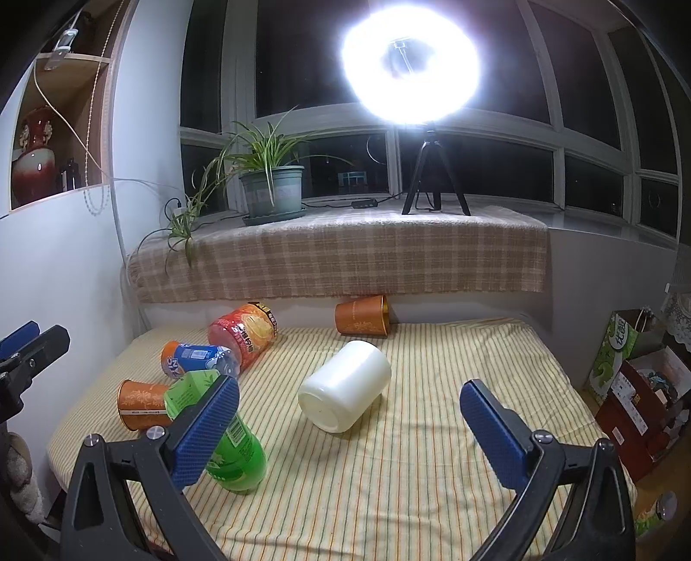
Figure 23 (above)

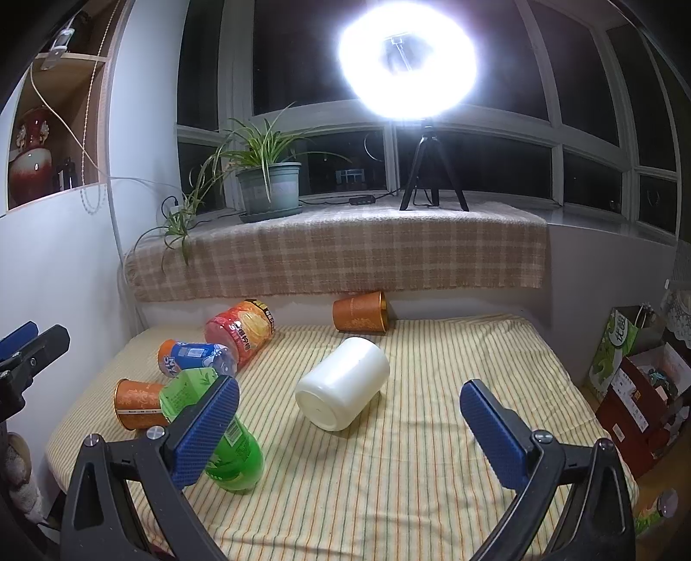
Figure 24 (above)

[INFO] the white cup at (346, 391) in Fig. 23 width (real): 70 mm
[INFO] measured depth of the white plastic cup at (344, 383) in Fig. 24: 258 mm
